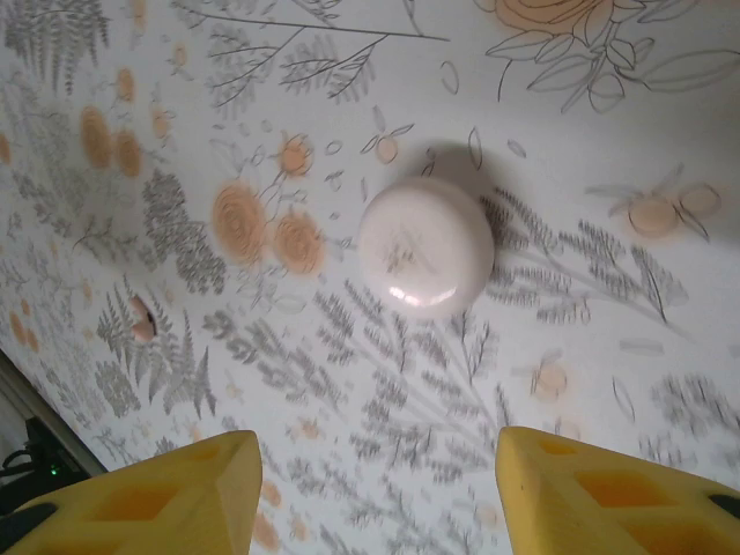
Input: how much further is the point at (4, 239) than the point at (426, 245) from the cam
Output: 0.312 meters.
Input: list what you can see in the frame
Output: rounded white object, small pinkish object, patterned surface, yellow gripper fingers, dark item with a green light
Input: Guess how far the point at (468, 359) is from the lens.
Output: 0.168 meters.
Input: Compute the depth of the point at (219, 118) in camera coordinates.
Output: 0.218 meters.
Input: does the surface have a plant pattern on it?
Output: yes, leaves and flowers
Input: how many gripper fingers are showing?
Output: There are two gripper fingers showing.
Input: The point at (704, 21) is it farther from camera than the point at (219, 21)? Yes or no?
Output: No.
